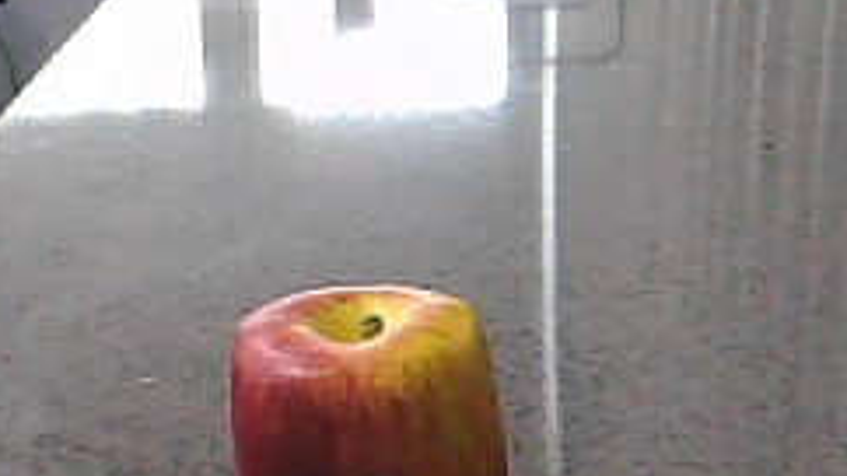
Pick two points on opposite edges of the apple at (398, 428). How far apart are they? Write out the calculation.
Real span ≈ 6.1 cm
Edges: (232, 428), (502, 428)
Span in pixels = 502 - 232 = 270 px
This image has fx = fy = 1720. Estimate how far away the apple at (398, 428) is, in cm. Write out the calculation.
Depth = focal length × real span / span in pixels = 1720 × 6.1 / 270 = 38.9 cm
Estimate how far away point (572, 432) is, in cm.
49.3
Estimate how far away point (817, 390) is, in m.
0.514
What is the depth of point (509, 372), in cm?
53.9
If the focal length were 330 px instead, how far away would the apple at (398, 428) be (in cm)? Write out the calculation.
Depth = focal length × real span / span in pixels = 330 × 6.1 / 270 = 7.5 cm
